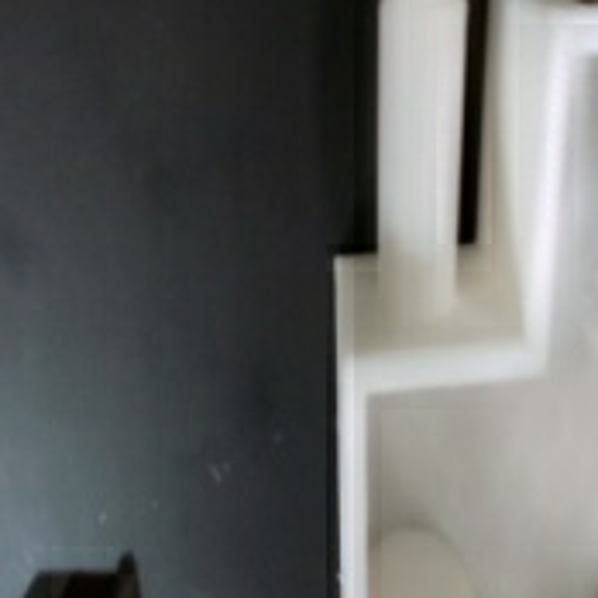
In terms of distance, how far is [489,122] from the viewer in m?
0.108

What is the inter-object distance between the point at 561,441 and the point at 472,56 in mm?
56

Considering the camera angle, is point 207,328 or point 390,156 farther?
point 207,328

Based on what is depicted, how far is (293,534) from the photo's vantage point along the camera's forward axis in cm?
13.3

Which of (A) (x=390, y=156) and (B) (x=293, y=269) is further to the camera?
(B) (x=293, y=269)

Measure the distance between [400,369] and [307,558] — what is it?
55mm

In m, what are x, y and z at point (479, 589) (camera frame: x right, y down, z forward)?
(0.045, 0.041, 0.134)

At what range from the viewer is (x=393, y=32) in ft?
0.295

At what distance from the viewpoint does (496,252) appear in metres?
0.107

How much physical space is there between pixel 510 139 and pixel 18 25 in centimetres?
9.4

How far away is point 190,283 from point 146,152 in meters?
0.018

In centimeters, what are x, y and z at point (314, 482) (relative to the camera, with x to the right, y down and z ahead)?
(0.4, 2.5, 13.1)

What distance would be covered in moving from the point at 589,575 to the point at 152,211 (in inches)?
4.59

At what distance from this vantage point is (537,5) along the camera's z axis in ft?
0.289

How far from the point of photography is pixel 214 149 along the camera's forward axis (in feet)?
0.374

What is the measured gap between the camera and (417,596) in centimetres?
12.1

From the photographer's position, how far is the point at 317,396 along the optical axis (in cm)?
12.6

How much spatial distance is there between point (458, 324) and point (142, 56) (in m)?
0.068

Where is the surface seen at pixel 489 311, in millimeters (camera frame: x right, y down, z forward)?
(35, 1, 98)

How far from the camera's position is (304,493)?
0.430 ft

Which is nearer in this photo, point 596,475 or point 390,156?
point 390,156
